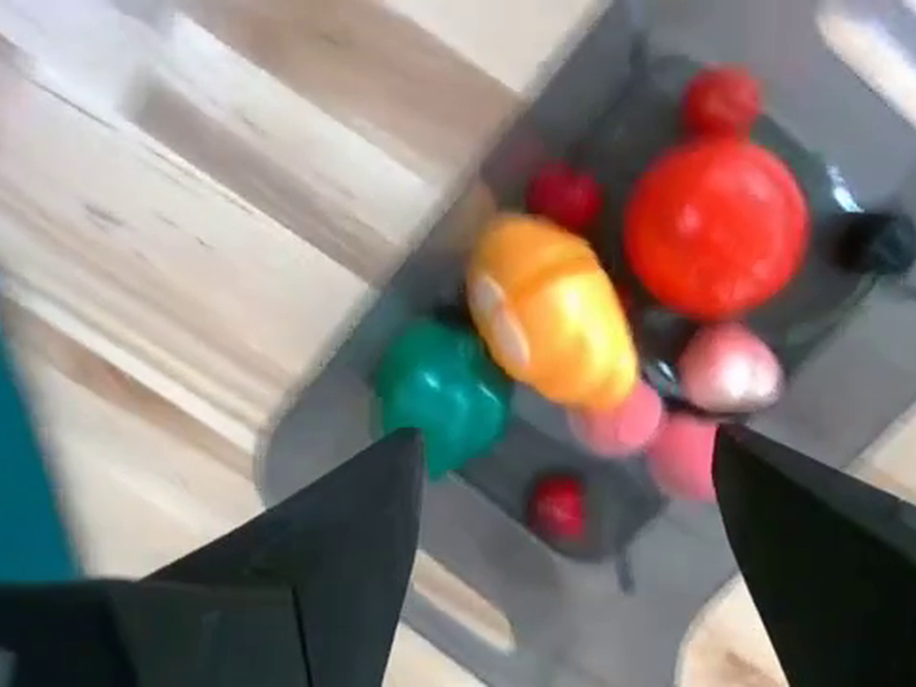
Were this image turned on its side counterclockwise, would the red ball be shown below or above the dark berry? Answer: below
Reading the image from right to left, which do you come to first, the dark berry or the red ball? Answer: the dark berry
